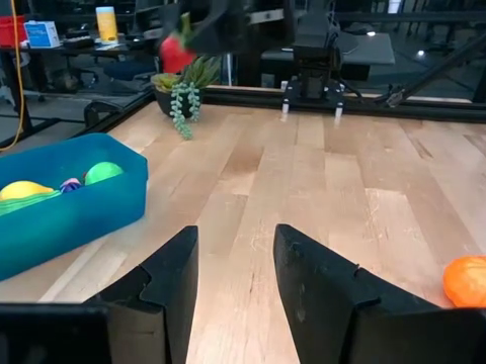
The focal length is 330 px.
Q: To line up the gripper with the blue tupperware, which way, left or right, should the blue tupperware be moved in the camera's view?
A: Right
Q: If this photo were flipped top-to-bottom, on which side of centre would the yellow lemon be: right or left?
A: Left
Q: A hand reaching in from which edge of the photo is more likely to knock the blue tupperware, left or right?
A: Left
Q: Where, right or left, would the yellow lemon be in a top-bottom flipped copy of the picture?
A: Left
